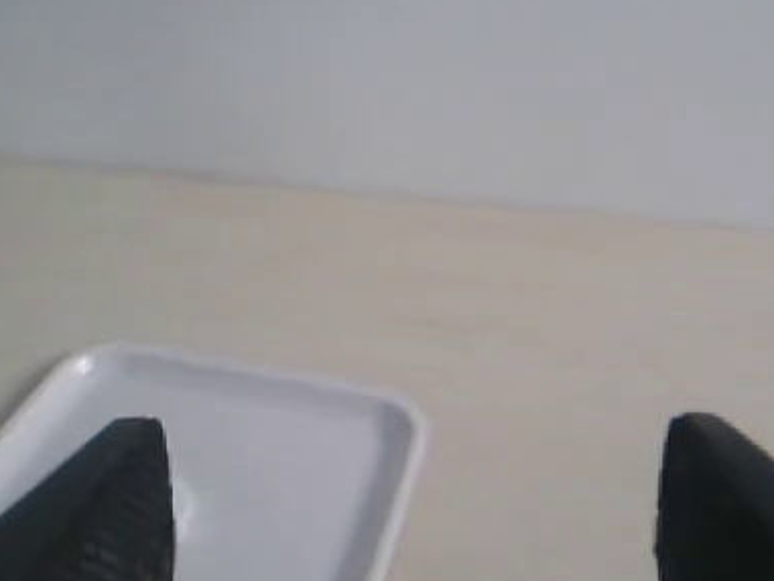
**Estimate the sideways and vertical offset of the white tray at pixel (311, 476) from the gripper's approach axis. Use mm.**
The gripper should go 43 mm to the left and 205 mm down.

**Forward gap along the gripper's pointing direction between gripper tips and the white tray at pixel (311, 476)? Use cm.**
Approx. 29.3 cm.

